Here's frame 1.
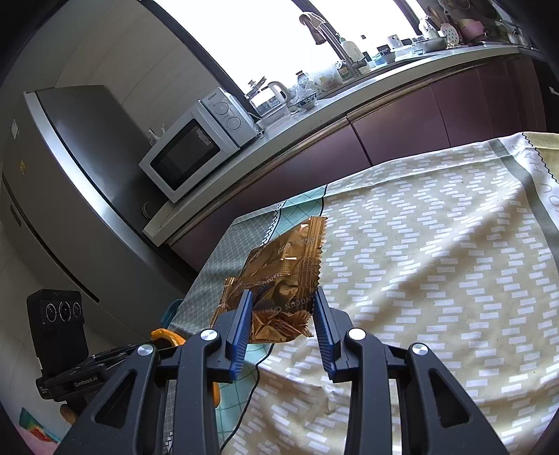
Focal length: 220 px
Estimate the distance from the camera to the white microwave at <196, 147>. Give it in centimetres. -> 68.9
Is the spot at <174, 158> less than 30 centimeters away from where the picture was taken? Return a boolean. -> false
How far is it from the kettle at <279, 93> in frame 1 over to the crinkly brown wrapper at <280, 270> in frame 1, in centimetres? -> 100.0
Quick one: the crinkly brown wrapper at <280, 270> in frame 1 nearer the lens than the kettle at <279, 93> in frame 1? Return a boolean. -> true
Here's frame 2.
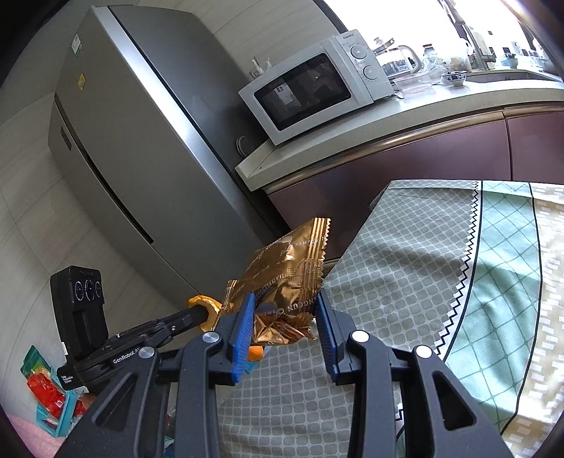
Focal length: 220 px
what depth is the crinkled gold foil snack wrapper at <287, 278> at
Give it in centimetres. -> 11.2
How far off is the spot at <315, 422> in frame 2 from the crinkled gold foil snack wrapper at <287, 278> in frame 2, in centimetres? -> 13.6
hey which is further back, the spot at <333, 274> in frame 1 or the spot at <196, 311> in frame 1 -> spot at <196, 311> in frame 1
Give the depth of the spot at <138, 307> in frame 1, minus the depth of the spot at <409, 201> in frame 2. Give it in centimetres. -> 48.0
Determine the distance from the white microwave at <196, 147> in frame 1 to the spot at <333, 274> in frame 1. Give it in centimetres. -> 71.1
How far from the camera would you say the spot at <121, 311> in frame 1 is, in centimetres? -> 76.7
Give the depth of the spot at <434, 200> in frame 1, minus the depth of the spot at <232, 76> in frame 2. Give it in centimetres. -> -51.4
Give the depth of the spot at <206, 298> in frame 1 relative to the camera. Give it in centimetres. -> 32.2
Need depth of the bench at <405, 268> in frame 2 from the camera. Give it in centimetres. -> 20.2
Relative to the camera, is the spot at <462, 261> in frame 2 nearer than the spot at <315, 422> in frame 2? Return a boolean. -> false
